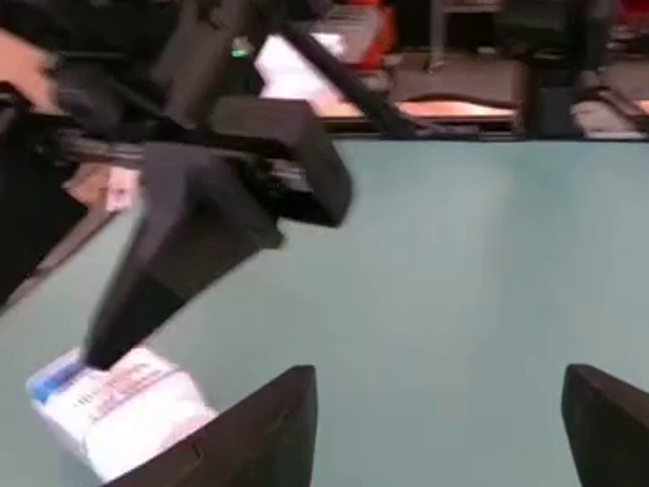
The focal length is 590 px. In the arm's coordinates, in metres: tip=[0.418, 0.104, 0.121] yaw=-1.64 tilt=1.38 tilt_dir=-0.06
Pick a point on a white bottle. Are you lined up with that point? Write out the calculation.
White bottle: pixel (123, 407)
Spot straight below the gripper: below the image
Gap right in the image ≈ -0.116 m
Gap up in the image ≈ 0.086 m
Image right, in the arm's axes = (cos(yaw), sin(yaw)) = (cos(-1.64), sin(-1.64)) = (-0.069, -0.998)
Image up, in the arm's axes = (-sin(yaw), cos(yaw)) = (0.998, -0.069)
Move = gap right * image right + gap up * image up = -0.116 * (-0.069, -0.998) + 0.086 * (0.998, -0.069) = (0.094, 0.110) m
Goal = tip + move = (0.418, 0.104) + (0.094, 0.110) = (0.512, 0.214) m
Distance to move = sqrt(0.094^2 + 0.110^2) = 0.145 m
Lined up (within 0.02 m)? 0.145 >= 0.02, so no
